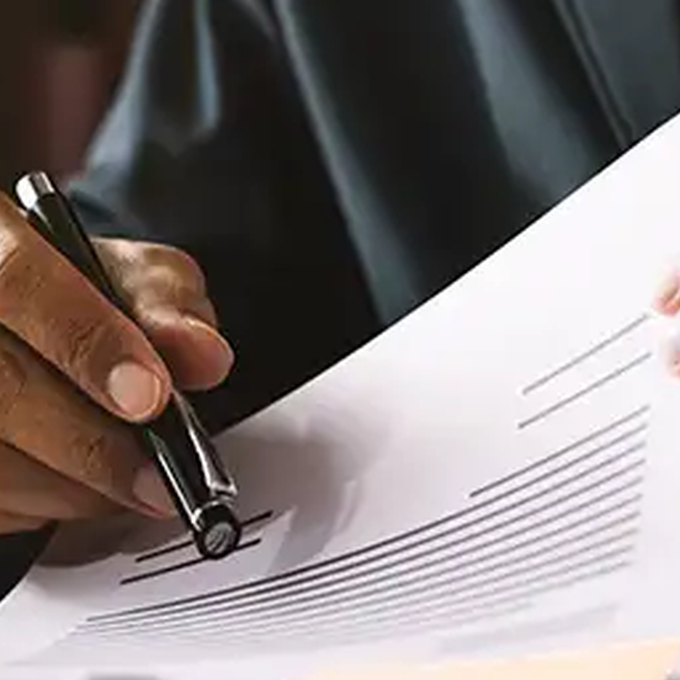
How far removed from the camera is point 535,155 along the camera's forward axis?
49.7 inches

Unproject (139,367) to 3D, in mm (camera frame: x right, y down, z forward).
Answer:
(-66, 9, 846)

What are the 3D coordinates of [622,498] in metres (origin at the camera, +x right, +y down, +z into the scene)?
(0.08, 0.04, 0.69)

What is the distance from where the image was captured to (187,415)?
2.80 ft

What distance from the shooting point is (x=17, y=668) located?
68 centimetres

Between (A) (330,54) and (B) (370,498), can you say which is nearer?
(B) (370,498)

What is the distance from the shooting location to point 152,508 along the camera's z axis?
87 cm

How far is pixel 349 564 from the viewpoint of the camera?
76 cm

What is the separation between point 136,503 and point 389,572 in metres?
0.16

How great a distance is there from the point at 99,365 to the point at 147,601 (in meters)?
0.10

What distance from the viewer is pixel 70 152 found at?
2.07 metres

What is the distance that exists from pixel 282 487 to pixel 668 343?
17 cm

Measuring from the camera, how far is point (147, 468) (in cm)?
87

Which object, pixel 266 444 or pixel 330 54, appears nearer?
pixel 266 444

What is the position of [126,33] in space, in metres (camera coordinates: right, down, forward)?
(-0.19, -0.27, 2.24)

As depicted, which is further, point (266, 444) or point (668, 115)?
point (668, 115)

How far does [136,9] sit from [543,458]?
1.57 meters

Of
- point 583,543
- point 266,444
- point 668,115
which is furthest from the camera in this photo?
point 668,115

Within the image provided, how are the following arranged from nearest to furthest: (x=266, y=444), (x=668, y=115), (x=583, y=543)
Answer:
(x=583, y=543)
(x=266, y=444)
(x=668, y=115)

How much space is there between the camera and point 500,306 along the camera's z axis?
833 mm

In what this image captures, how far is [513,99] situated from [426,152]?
0.06m

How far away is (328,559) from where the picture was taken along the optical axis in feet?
2.54

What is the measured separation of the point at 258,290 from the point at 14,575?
1.07 feet
